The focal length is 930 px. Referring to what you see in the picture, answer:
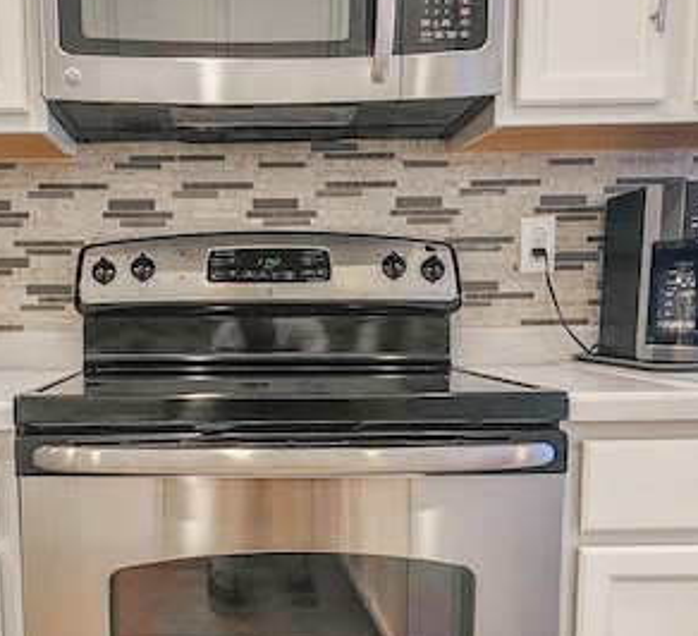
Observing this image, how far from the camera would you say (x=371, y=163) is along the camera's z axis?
6.22 feet

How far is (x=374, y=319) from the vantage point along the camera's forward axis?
1.77 metres

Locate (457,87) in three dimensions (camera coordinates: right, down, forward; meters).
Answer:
(0.17, -0.37, 1.60)

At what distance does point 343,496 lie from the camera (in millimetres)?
1276

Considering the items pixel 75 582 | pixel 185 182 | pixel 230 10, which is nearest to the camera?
pixel 75 582

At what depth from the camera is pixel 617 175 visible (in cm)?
195

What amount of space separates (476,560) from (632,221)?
765mm

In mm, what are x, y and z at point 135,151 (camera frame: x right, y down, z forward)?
(-424, -323, 1841)

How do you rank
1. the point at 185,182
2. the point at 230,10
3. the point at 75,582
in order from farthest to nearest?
the point at 185,182 > the point at 230,10 > the point at 75,582

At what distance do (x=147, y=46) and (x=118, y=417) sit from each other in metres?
0.65

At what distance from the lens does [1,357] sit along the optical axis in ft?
5.90

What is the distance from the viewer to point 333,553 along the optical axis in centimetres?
128

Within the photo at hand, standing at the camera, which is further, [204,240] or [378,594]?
[204,240]

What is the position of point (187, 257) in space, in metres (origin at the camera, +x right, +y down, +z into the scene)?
(-0.30, -0.11, 1.73)

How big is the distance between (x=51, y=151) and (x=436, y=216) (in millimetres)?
759

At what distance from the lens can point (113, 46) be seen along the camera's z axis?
154 centimetres

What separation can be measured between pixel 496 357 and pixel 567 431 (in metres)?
0.57

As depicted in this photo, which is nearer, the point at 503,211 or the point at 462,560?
the point at 462,560

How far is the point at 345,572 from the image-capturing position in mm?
1295

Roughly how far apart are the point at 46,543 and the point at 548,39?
1136 millimetres

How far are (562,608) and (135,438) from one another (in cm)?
67

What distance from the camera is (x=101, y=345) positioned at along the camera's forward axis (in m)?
1.71

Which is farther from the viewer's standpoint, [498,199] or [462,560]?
[498,199]
